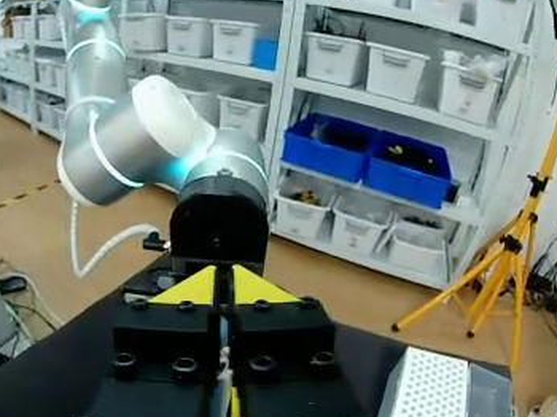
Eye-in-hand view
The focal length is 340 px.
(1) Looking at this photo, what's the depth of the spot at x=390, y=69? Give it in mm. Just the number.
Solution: 1360
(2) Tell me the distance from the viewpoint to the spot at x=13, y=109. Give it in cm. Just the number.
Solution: 279.8
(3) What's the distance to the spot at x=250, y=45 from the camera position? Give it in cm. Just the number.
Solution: 160.0
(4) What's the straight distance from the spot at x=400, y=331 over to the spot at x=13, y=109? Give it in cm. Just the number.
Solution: 413.4
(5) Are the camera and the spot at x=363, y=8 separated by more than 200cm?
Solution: No
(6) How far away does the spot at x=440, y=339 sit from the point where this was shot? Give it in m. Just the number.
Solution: 1.443
